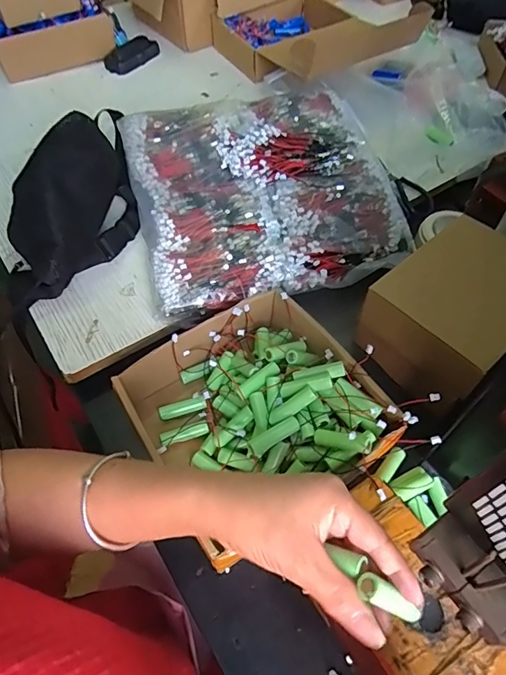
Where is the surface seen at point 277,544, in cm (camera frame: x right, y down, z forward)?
(1.3, 11.4, 25.2)

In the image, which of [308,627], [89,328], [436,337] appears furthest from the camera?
[89,328]

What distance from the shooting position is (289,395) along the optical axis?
41.6 cm

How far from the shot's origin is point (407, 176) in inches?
25.58

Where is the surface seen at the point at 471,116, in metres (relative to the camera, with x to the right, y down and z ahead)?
(0.335, -0.340, 0.698)

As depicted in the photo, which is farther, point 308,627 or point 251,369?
point 251,369

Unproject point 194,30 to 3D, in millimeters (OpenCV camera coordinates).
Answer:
(-107, -559, 828)

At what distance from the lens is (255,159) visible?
55.2 centimetres

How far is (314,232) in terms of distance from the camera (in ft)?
1.760

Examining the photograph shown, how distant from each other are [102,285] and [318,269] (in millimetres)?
253

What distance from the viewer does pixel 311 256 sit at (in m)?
0.520

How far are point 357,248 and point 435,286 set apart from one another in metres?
0.124

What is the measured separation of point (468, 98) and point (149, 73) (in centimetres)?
55.2

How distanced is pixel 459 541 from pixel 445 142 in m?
0.626

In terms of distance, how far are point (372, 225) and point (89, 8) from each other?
690mm

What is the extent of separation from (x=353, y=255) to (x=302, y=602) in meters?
0.364

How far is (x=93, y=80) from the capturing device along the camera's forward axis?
829 mm

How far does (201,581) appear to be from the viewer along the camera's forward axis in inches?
15.52

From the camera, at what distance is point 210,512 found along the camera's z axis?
0.264 meters

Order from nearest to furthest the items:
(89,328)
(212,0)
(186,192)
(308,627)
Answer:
(308,627), (89,328), (186,192), (212,0)

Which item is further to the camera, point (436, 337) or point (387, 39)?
point (387, 39)

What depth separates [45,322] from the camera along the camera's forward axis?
513 mm

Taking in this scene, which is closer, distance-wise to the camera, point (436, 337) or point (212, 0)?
point (436, 337)
